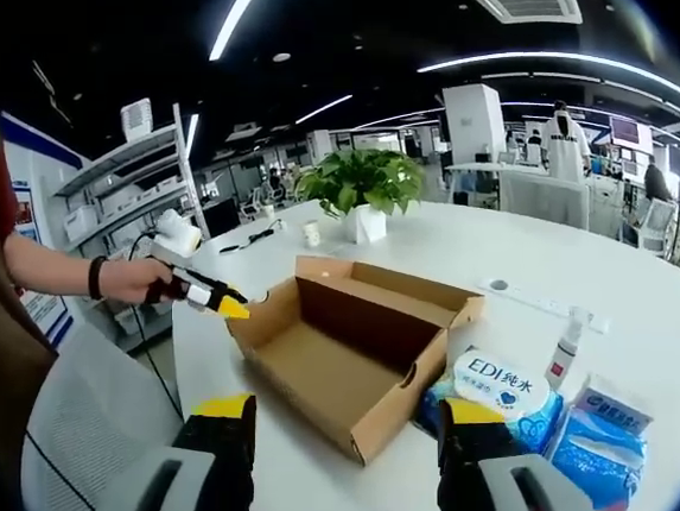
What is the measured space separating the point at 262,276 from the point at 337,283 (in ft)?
1.10

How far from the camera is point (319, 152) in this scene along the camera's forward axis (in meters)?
6.25

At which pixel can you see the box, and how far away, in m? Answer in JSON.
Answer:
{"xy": [345, 352], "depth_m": 0.359}

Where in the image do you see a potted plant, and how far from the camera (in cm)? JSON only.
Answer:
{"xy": [363, 185], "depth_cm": 70.0}

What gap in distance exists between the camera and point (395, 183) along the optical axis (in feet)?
2.24

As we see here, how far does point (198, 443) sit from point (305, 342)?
0.35m

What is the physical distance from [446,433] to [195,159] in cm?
670.7

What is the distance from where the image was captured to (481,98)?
3.91 m

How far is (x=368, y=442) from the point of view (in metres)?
0.18

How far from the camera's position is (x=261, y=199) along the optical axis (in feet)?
17.57

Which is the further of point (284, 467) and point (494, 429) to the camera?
point (284, 467)

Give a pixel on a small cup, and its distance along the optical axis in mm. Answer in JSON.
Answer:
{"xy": [313, 233], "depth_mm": 856}

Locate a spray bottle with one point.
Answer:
[565,348]

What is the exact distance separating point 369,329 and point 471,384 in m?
0.17

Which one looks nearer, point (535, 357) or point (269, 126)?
point (535, 357)

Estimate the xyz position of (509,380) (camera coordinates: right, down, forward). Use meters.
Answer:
(0.164, 0.116, 0.178)

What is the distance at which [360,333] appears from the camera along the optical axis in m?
0.36

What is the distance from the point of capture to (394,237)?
803mm

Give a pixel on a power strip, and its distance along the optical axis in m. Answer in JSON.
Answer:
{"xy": [535, 301], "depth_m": 0.360}

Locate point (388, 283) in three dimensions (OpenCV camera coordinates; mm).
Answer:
(97, 55, 489)

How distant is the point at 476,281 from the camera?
46.9 cm

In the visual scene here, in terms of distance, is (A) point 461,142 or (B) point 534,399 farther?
(A) point 461,142
